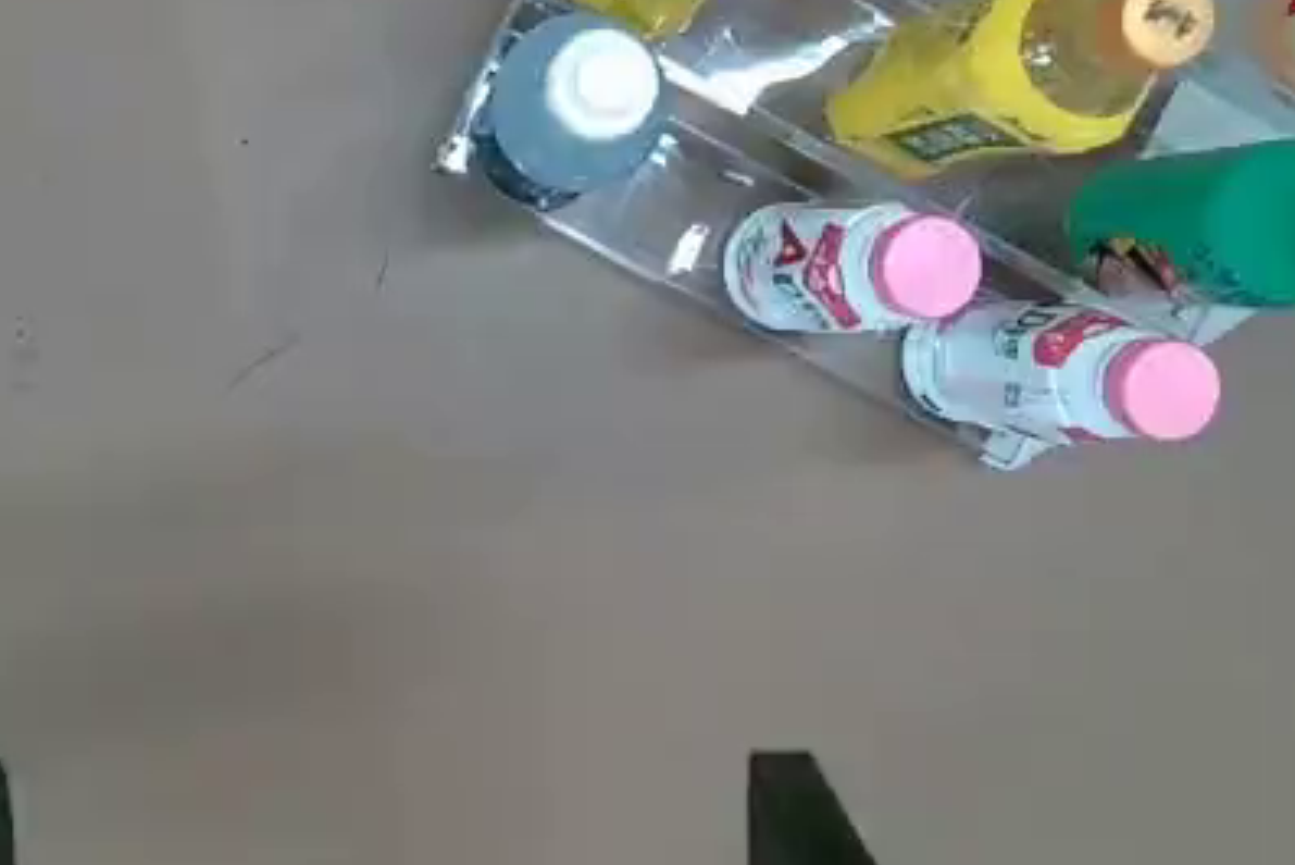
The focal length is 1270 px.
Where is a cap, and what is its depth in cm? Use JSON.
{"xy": [1162, 383], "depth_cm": 49.0}
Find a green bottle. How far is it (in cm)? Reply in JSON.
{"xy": [1264, 220], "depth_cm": 46.4}
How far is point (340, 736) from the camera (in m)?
0.69
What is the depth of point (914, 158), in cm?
54.5
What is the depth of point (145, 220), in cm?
66.9
